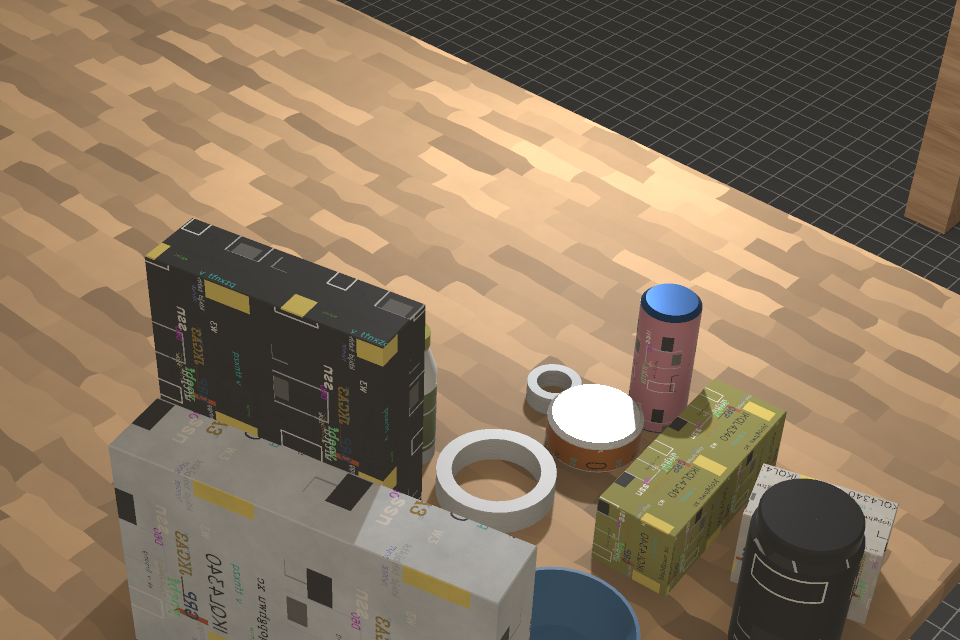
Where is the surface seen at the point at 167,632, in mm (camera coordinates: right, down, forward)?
(-234, 234, 1198)

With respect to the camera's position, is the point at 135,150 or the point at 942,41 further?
the point at 942,41

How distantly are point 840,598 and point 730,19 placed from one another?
235.8cm

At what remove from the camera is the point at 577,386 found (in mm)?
1427

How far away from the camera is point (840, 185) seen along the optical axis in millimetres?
2868

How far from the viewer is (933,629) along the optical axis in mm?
2058

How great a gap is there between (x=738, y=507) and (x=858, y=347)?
272 millimetres

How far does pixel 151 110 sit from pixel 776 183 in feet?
4.506

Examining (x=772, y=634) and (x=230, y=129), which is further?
(x=230, y=129)

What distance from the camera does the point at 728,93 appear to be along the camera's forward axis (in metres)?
3.109

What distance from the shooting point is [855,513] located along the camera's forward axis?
1.156 meters

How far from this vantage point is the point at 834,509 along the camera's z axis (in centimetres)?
115.9

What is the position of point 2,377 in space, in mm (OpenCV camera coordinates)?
(-435, 52, 1461)

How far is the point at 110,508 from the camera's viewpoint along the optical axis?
4.384 ft

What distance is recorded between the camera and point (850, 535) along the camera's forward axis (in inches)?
44.83

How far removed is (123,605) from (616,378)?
500 mm

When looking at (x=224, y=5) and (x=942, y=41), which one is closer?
(x=224, y=5)
